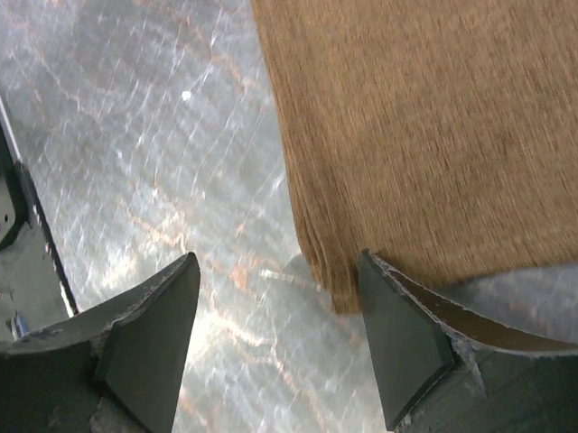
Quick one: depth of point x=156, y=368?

~98 mm

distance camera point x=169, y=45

~226 mm

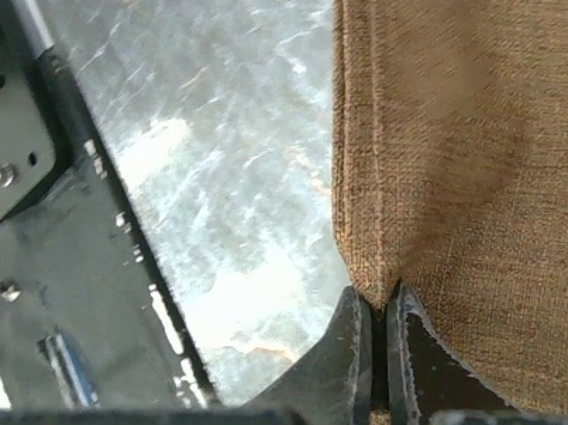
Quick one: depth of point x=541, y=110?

~150 mm

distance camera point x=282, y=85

~217 mm

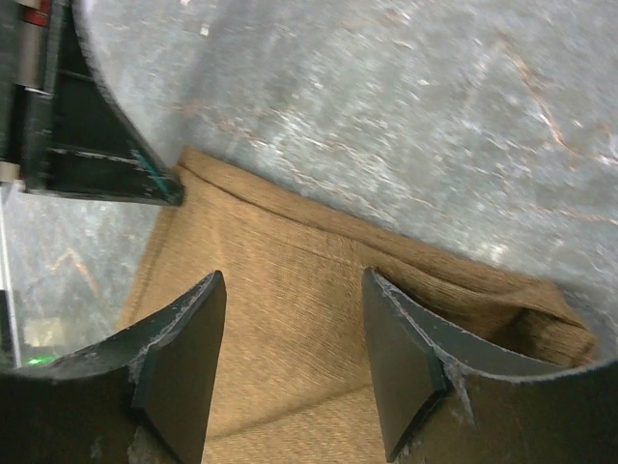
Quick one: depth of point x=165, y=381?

~83 mm

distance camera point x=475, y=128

~156 mm

